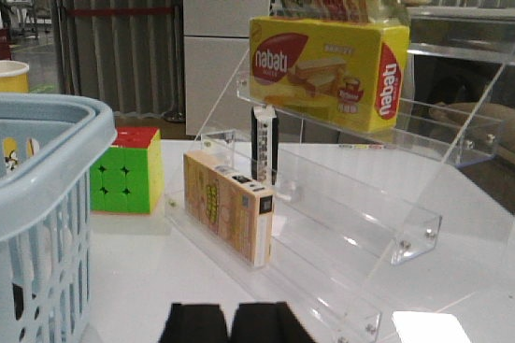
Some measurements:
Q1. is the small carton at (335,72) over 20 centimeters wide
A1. no

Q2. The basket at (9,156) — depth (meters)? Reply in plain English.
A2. The depth of the basket at (9,156) is 0.378 meters.

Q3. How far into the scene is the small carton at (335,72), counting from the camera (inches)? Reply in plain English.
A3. The depth of the small carton at (335,72) is 17.6 inches.

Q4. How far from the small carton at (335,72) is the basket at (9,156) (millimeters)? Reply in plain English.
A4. The actual distance between the basket at (9,156) and the small carton at (335,72) is close to 304 millimeters.

